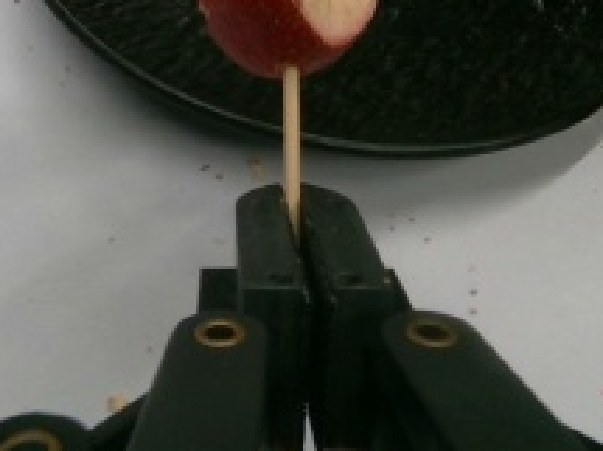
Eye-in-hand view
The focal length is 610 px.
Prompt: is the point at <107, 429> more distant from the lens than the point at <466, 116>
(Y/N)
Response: N

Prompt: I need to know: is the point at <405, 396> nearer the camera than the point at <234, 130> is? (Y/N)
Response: Y

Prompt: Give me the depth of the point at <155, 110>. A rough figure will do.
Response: 17 centimetres.

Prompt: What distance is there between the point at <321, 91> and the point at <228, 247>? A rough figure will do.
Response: 5 centimetres

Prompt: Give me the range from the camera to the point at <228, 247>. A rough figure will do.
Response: Its depth is about 15 centimetres.

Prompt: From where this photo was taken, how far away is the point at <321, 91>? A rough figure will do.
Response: About 17 centimetres.

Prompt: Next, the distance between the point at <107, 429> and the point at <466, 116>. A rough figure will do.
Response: It comes to 13 centimetres.

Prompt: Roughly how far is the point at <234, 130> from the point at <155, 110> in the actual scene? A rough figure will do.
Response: Roughly 2 centimetres.

